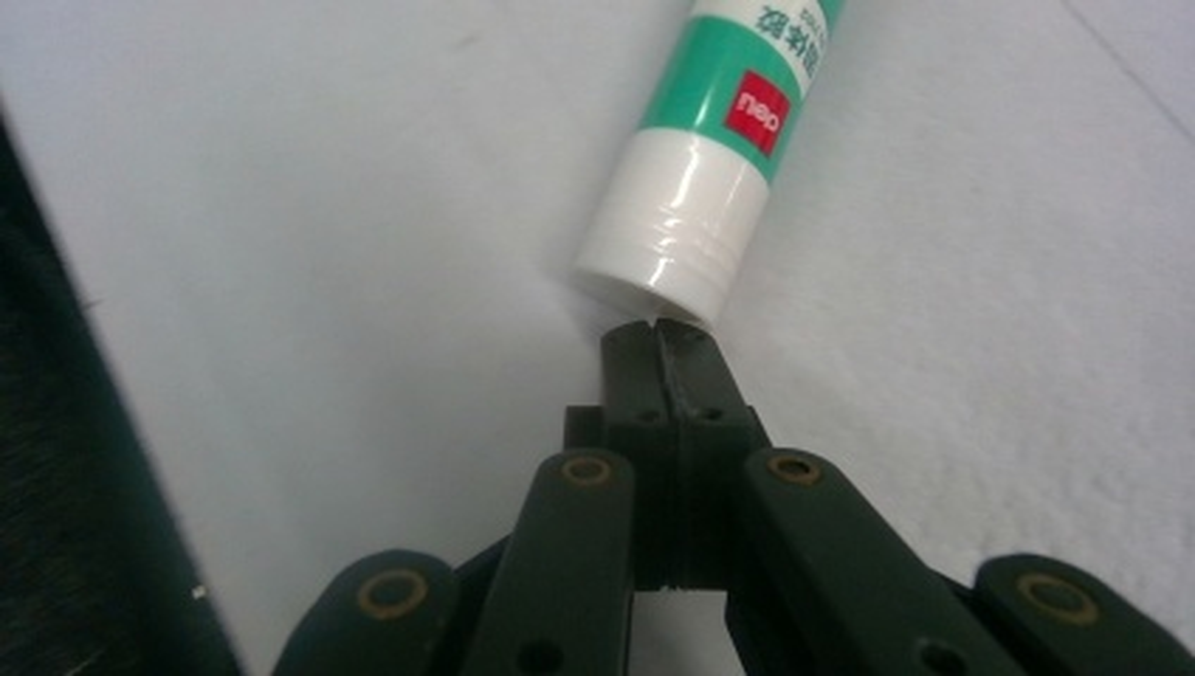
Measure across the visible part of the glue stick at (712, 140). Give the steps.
Real size ≈ 2.5 cm
Edges: (645, 112), (777, 169)
Size in the image = √((777 − 645)² + (169 − 112)²) = 144 px
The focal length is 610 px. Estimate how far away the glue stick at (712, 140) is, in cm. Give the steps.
Depth = focal length × real size / size in the image = 610 × 2.5 / 144 = 10.6 cm
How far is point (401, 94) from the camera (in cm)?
12.9
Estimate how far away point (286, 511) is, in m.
0.12
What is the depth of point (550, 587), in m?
0.05
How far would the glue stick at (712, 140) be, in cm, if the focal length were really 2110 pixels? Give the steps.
Depth = focal length × real size / size in the image = 2110 × 2.5 / 144 = 36.6 cm
